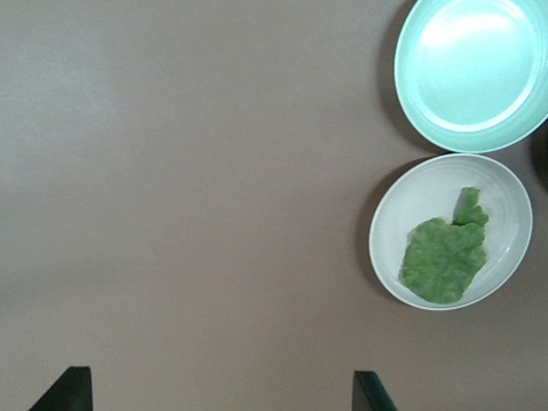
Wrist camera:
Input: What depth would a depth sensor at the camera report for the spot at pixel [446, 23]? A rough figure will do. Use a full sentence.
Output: The camera sees the spot at pixel [446, 23] at a depth of 20 inches.
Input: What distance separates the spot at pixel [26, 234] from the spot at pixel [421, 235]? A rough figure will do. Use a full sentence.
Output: Measured in 3D, the distance from the spot at pixel [26, 234] to the spot at pixel [421, 235] is 19 inches.
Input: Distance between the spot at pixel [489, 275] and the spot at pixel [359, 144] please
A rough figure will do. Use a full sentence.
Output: The straight-line distance between the spot at pixel [489, 275] and the spot at pixel [359, 144] is 9 inches.
